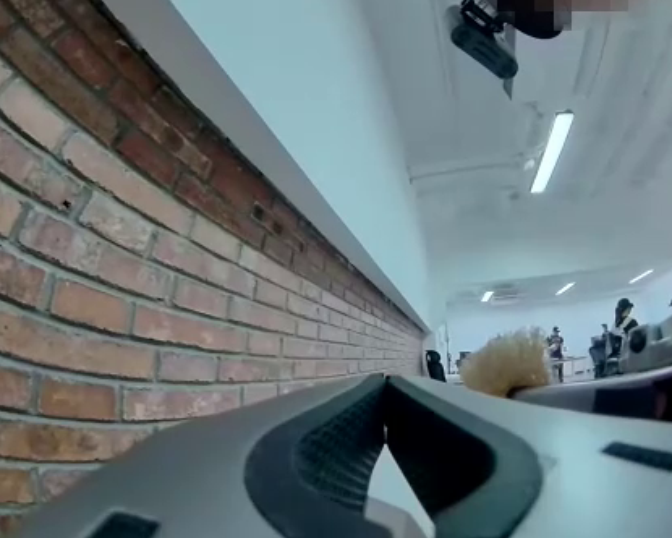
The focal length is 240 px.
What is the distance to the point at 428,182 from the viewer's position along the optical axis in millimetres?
2432

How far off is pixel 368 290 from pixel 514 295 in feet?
14.29

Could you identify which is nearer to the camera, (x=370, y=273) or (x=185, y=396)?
(x=185, y=396)

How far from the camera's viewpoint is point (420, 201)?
308.4 cm

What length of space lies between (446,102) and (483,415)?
2.53 meters

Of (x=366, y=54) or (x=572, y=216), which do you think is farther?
(x=572, y=216)

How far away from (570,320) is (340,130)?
5648 mm

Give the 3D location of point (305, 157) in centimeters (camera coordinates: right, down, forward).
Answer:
(-7.3, -24.3, 51.4)

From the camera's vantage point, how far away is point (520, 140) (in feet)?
6.26

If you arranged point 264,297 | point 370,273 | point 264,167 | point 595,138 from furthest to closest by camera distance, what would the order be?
1. point 595,138
2. point 370,273
3. point 264,297
4. point 264,167

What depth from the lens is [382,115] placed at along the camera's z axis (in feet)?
4.63

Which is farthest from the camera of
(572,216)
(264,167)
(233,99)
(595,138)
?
(572,216)

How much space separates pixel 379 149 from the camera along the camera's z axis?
1.20 metres

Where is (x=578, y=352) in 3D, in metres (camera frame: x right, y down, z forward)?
(4.701, 1.774, 3.292)

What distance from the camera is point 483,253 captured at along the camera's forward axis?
3.17 metres

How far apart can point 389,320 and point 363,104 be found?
1.31 metres

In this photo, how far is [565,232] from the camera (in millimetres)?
2657

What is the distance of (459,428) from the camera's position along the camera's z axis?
0.06 m

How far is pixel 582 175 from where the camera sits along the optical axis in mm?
2330

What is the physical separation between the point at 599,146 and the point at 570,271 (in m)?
1.81

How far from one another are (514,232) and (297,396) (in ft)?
13.08

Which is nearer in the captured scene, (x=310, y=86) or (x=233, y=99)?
(x=233, y=99)

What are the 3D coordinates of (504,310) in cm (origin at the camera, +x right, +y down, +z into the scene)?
(333.5, 88.0, 415.4)
